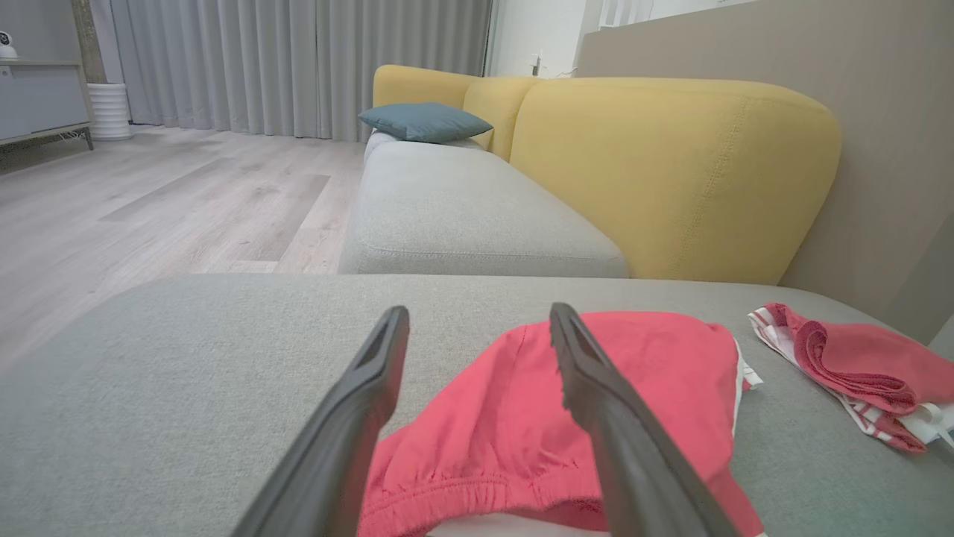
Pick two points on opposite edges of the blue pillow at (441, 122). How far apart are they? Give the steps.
True size: about 58.5 cm
Edges: (364, 122), (487, 122)
Size in the image = 487 - 364 = 123 px
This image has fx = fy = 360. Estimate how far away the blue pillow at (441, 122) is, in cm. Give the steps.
Depth = focal length * true size / size in the image = 360 * 58.5 / 123 = 171.2 cm
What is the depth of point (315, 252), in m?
1.287
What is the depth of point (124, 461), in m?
0.205
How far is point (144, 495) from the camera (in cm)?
18.9
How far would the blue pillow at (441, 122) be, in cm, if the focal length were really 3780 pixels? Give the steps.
Depth = focal length * true size / size in the image = 3780 * 58.5 / 123 = 1797.8 cm
